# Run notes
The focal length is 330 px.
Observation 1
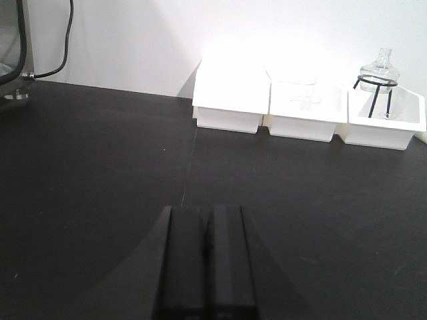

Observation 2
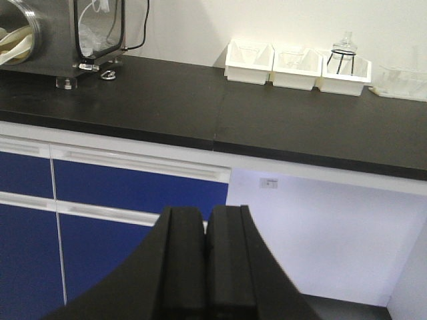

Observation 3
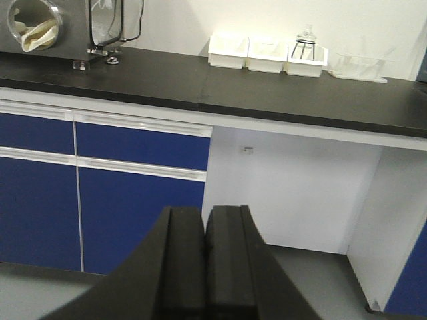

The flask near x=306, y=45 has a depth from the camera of 1.32 m.
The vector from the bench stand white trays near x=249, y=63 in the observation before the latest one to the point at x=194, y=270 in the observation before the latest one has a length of 1.07 m.
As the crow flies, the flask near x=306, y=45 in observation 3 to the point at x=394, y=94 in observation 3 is 0.37 m.
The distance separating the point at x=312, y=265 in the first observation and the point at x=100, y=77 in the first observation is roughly 0.73 m.
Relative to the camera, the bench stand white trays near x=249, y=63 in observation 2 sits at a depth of 1.10 m.
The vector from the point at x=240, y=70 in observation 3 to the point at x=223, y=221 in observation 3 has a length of 1.25 m.
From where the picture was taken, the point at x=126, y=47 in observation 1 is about 0.85 m away.
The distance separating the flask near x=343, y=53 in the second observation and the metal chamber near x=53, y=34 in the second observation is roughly 0.86 m.
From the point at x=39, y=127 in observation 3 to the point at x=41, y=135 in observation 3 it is 0.02 m.
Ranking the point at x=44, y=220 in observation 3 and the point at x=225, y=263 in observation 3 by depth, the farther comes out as the point at x=44, y=220 in observation 3.
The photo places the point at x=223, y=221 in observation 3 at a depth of 0.10 m.
